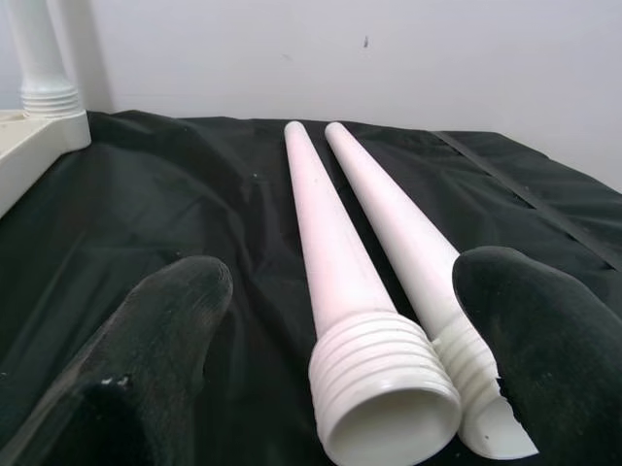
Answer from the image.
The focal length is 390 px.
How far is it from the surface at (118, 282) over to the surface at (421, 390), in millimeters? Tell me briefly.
As the crow flies, the surface at (118, 282) to the surface at (421, 390) is 150mm.
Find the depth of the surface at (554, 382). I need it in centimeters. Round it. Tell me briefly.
Looking through the camera, the surface at (554, 382) is about 7cm away.
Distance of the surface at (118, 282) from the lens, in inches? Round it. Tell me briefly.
Measured from the camera, the surface at (118, 282) is 8in away.
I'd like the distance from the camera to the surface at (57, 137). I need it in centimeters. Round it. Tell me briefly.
From the viewpoint of this photo, the surface at (57, 137) is 35cm away.
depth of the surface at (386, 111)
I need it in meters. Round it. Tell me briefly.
The range from the camera to the surface at (386, 111) is 0.50m.
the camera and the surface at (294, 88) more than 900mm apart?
No
